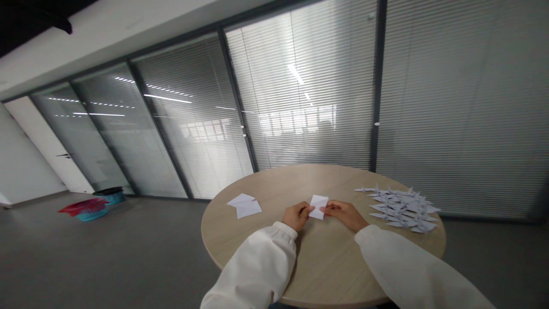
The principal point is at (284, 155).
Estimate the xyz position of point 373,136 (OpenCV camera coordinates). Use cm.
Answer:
(69.8, -19.3, 107.4)

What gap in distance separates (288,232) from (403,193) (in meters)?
0.489

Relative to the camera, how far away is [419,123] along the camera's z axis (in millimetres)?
1010

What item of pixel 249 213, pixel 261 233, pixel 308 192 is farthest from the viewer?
pixel 308 192

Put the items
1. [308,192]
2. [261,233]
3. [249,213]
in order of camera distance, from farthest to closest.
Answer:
[308,192] → [249,213] → [261,233]

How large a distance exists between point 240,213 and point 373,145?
1130 mm

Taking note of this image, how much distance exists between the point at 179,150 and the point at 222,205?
1.582 m

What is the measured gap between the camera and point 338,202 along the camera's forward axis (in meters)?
0.386

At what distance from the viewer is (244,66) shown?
3.702 ft

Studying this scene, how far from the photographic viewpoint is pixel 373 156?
45.21 inches

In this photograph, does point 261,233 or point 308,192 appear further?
point 308,192

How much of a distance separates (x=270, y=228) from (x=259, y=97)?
125.2 cm

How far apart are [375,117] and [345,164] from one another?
59.3 cm

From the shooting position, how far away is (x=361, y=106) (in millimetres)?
1010

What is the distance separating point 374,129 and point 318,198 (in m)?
0.988

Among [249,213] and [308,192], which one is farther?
[308,192]

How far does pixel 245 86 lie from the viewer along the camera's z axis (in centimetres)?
119.8

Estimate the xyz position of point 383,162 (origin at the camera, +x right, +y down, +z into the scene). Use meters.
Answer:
(0.833, 0.086, 1.153)

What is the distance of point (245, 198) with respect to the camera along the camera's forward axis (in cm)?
60.1

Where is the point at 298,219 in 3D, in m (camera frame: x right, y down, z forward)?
(0.036, 0.220, 0.351)

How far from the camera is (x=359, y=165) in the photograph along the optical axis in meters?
1.307

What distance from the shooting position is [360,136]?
1.120m
